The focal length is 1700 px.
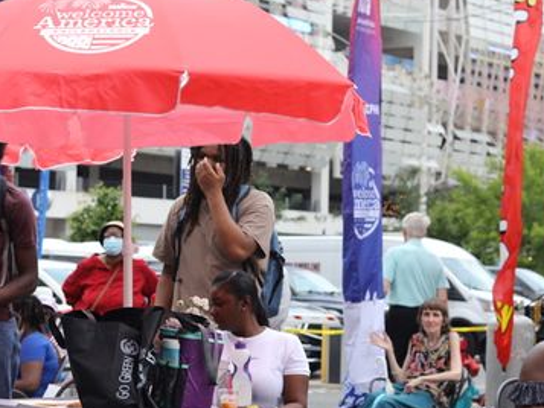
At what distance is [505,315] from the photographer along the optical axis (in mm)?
15753

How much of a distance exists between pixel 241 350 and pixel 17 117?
2.09 metres

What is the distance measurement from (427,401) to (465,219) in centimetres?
4584

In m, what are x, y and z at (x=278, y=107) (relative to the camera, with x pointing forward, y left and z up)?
(7.20, -0.03, 0.41)

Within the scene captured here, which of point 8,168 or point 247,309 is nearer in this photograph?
point 247,309

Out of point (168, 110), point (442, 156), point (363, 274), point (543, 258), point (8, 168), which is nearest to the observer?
point (168, 110)

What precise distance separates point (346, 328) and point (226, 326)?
8.12 meters

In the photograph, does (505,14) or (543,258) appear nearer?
(543,258)

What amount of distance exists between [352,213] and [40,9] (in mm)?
8756

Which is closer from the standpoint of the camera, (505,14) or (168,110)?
(168,110)

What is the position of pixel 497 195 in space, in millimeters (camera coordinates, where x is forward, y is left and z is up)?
(57405, -7537, 274)

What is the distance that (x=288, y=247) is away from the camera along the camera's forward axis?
103ft

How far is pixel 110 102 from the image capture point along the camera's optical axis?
7.08 meters

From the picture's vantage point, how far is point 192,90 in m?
7.07

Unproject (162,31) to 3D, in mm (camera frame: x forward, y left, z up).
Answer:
(7265, 467, 735)

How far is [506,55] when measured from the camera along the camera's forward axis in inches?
2919

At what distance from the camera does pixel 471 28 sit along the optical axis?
71.5 meters

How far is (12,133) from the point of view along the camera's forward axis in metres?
9.10

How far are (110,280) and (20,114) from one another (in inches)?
98.8

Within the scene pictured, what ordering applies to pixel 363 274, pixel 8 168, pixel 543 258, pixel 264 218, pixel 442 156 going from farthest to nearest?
pixel 442 156 → pixel 543 258 → pixel 363 274 → pixel 8 168 → pixel 264 218

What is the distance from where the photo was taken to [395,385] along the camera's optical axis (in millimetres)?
12722

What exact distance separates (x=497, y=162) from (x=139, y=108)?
187ft

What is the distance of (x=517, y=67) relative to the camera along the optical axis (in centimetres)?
1658
